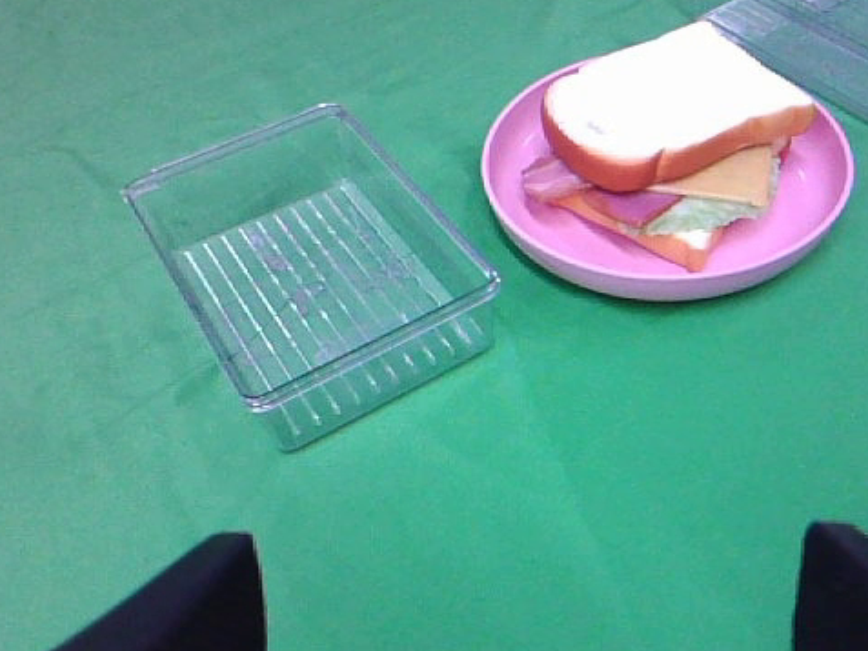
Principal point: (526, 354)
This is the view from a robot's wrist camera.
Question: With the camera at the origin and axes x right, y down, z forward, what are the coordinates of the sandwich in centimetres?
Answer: (7.8, -12.2, 49.1)

